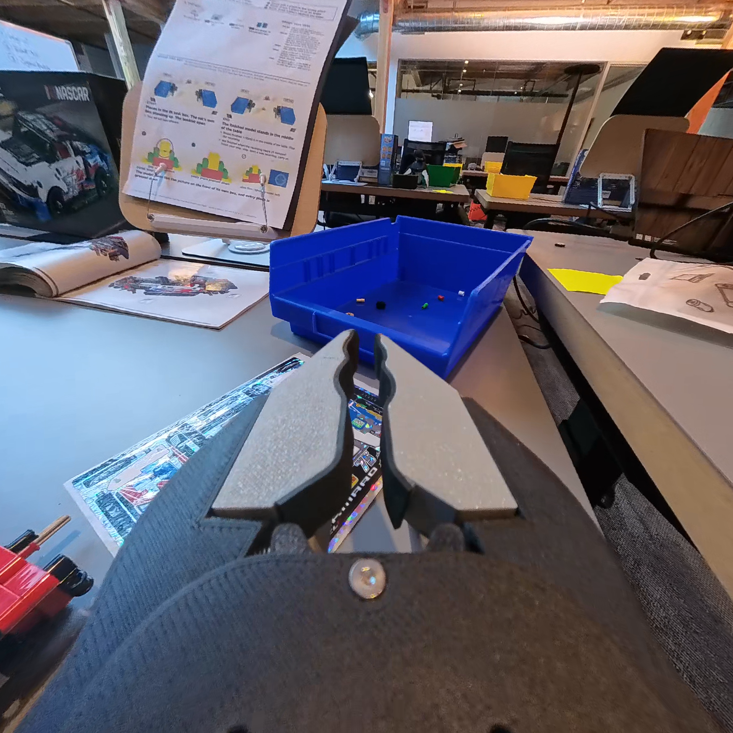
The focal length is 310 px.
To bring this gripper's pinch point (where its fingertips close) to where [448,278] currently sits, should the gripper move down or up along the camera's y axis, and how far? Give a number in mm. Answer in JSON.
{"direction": "up", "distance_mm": 129}

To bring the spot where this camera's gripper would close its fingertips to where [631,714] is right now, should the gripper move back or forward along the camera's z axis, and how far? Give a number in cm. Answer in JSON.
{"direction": "back", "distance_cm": 11.5}

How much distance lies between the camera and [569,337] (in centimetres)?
26.6

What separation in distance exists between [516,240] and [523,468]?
0.45 meters

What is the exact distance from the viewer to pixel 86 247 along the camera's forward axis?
1.462 ft

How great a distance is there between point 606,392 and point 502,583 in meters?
0.21

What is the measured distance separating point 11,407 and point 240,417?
289 mm

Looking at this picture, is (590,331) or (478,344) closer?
(590,331)

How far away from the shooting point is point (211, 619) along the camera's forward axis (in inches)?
1.77

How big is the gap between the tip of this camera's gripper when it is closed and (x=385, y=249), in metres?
0.38

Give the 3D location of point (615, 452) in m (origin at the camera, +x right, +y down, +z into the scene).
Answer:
(0.194, 0.067, 0.239)

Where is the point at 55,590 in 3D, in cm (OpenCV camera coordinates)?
(-12.9, 9.3, 12.8)

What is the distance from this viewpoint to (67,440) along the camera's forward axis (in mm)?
219

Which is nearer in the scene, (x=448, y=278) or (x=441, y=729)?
(x=441, y=729)

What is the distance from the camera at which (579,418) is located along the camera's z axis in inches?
14.01

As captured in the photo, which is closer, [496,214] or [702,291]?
[702,291]

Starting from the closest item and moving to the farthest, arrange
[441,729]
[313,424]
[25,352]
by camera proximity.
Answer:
[441,729] < [313,424] < [25,352]

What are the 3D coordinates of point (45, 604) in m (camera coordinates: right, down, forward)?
(-0.131, 0.097, 0.125)

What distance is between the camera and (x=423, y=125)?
364.4cm

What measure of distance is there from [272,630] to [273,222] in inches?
21.46

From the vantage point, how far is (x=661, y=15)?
4439mm

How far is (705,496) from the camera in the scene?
0.423ft

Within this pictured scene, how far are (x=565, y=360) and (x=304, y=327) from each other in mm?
291

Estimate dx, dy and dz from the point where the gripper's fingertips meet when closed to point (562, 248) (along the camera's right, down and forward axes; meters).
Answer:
(0.295, -0.164, 0.310)

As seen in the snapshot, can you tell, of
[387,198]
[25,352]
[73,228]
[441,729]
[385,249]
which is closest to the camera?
[441,729]

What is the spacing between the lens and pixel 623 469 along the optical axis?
0.747 ft

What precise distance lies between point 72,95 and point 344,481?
0.80 meters
